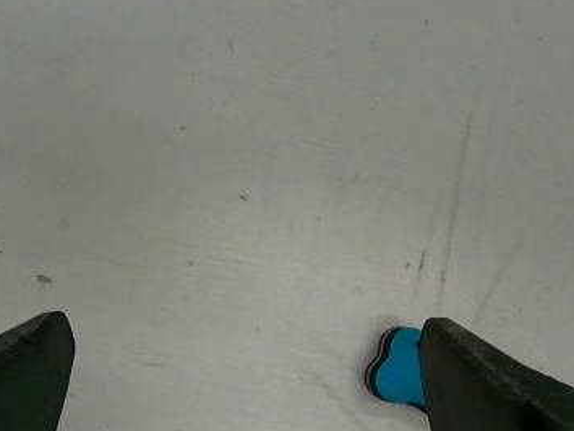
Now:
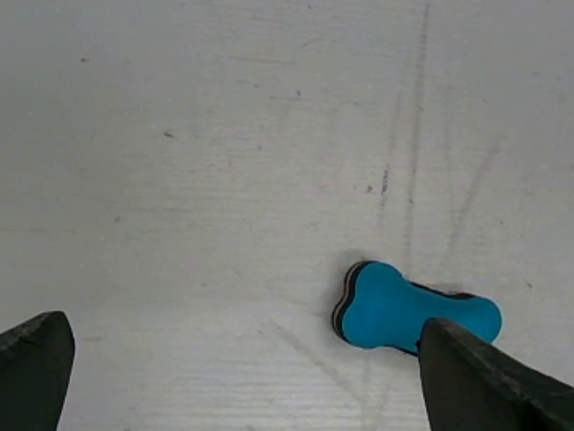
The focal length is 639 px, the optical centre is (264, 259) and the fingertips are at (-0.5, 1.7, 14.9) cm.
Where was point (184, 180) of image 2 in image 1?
[251, 237]
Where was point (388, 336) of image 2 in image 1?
[413, 395]
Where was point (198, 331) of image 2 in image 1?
[247, 370]
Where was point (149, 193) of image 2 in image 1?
[221, 245]
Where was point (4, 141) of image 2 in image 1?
[106, 186]
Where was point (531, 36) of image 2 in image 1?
[555, 154]
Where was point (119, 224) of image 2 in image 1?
[192, 268]
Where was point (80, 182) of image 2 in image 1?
[164, 228]
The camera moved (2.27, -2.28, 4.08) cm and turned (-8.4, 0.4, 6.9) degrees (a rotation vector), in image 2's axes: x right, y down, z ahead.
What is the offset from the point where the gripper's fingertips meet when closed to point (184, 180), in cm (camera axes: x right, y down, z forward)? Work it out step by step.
Match in image 1: (251, 237)
Lens distortion: small
With the camera's turn undone = (251, 237) rotated by (8.4, -0.4, -6.9) degrees = (238, 144)
Shift in x = 238 - 184 = 54 px
Pixels from centre = 238 - 264 = -26 px
Depth = (focal length * move right - pixels from centre * move ahead) / shift = (639 * 2.27 - (-26) * 4.08) / 54 = (1450.53 - (-106.08)) / 54 = 1556.61 / 54 = 28.8 cm
Right of the camera = (x - centre x) * depth / focal length = (184 - 264) * 28.8 / 639 = -3.6 cm
Down from the camera = (y - centre y) * depth / focal length = (180 - 259) * 28.8 / 639 = -3.6 cm
Offset = (right, down, depth) - fingertips = (-3.6, -3.6, 28.8) - (-0.5, 1.7, 14.9) = (-3.1, -5.3, 13.9) cm
Would closing now pinch that exact spot? no
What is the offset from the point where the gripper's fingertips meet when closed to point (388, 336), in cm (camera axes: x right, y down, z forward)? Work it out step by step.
Match in image 1: (413, 395)
Lens distortion: small
With the camera's turn undone = (413, 395) rotated by (8.4, -0.4, -6.9) degrees = (415, 281)
Shift in y = 281 - 336 = -55 px
Pixels from centre = 281 - 259 = 22 px
Depth = (focal length * move down - pixels from centre * move ahead) / shift = (639 * (-2.28) - 22 * 4.08) / (-55) = (-1456.92 - 89.76) / (-55) = -1546.68 / (-55) = 28.1 cm
Right of the camera = (x - centre x) * depth / focal length = (388 - 264) * 28.1 / 639 = 5.5 cm
Down from the camera = (y - centre y) * depth / focal length = (336 - 259) * 28.1 / 639 = 3.4 cm
Offset = (right, down, depth) - fingertips = (5.5, 3.4, 28.1) - (-0.5, 1.7, 14.9) = (6.0, 1.7, 13.2) cm
Would closing now pinch that exact spot? no
